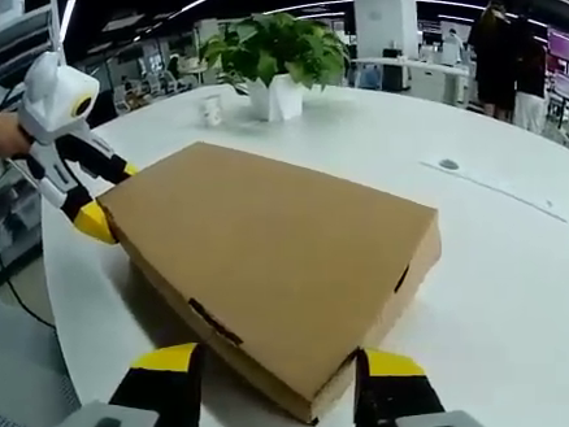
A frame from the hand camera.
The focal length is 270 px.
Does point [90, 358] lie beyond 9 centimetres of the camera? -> Yes.
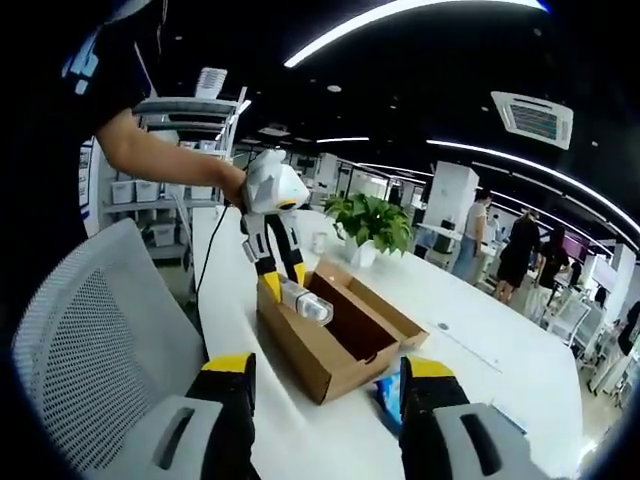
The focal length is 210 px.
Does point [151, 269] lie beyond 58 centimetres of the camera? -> No.
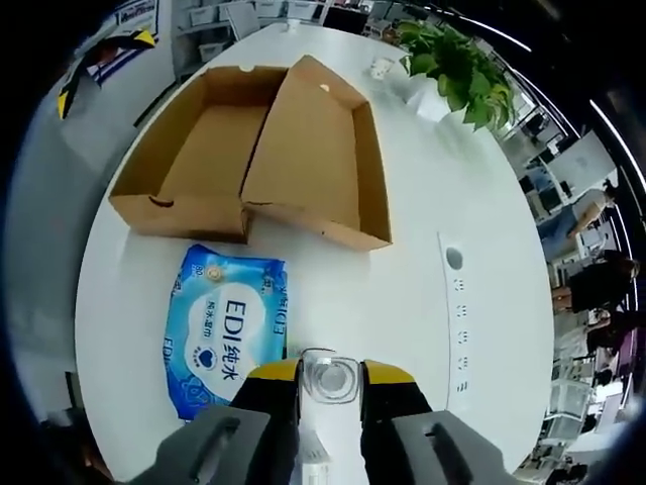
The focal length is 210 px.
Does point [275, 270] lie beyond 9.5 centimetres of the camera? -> Yes.
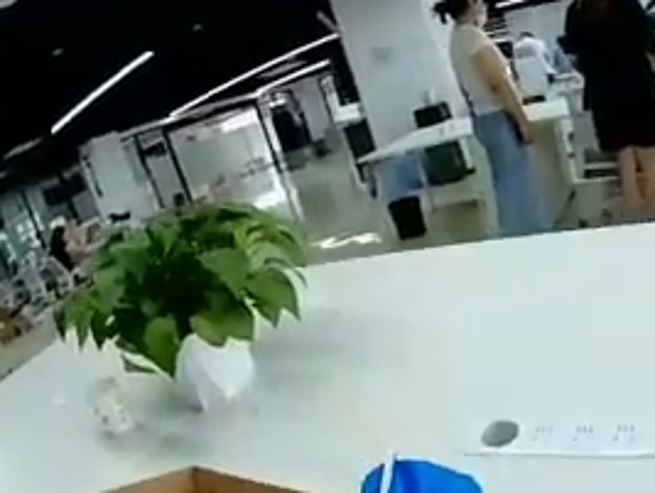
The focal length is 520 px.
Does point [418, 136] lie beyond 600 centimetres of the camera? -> No.
